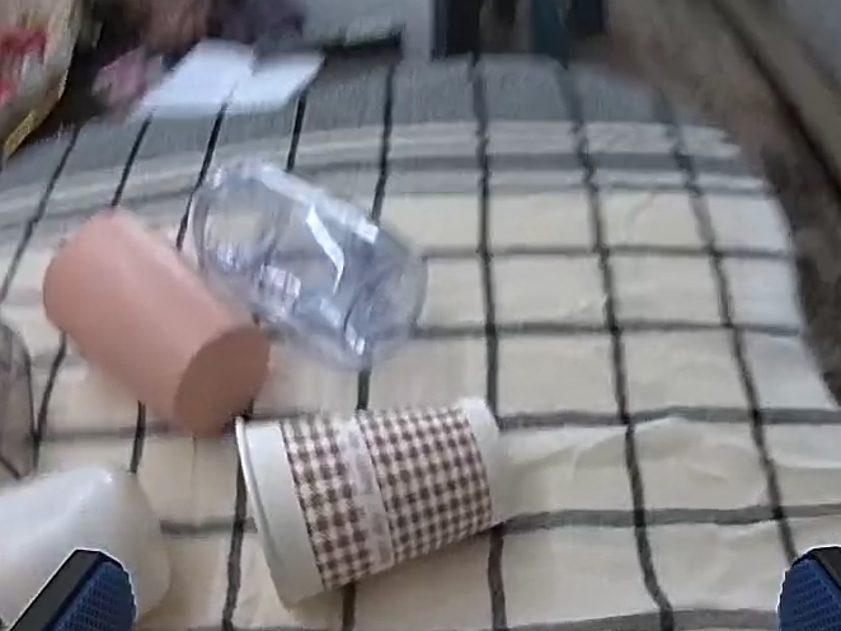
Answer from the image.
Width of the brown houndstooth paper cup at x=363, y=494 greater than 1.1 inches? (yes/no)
yes
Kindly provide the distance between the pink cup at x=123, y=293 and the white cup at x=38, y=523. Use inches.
4.6 inches
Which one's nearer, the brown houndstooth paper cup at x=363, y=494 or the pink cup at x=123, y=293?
the brown houndstooth paper cup
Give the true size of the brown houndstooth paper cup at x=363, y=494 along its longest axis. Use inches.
3.6 inches
